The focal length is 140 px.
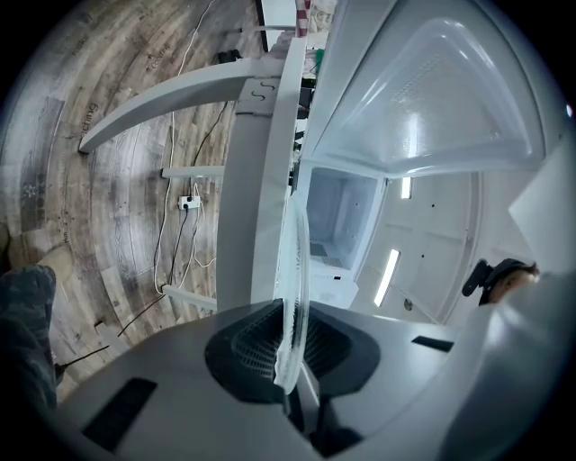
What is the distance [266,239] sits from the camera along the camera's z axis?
4.47 inches

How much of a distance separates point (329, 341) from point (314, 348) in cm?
1.8

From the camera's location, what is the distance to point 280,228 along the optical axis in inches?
4.47

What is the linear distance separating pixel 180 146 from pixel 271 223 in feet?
3.319

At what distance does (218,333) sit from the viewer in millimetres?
57

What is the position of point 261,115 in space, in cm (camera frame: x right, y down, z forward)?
(-3.2, -13.2, 12.4)

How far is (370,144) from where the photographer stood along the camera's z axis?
170 mm

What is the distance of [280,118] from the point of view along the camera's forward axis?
0.340 ft

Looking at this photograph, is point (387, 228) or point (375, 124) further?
point (387, 228)

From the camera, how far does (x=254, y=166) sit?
128 millimetres

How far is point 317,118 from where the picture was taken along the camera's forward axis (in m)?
0.121

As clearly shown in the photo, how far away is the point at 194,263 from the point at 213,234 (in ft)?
1.128

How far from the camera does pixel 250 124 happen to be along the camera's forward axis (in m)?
0.125

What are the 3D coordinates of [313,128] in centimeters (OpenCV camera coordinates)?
(3.0, -13.0, 14.4)

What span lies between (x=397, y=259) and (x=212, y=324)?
301.6 centimetres

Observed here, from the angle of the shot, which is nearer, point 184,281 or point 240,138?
point 240,138

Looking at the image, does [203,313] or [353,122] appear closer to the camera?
[353,122]

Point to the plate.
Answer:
[294,269]
